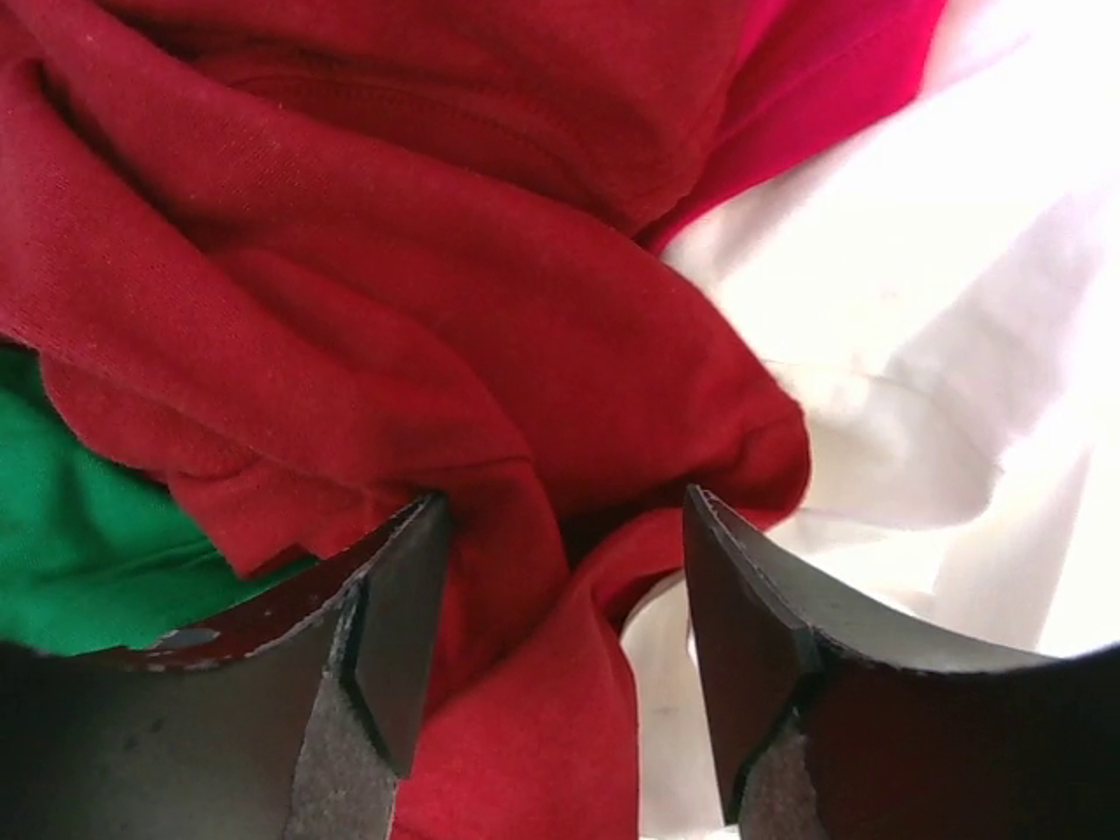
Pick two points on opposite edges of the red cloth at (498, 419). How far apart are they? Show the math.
Physical size ≈ 15.9 cm
Edges: (65, 419), (800, 419)
Size in pixels = 800 − 65 = 735 px
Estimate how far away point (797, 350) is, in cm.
17.4
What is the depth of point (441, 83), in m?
0.14
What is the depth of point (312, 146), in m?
0.12
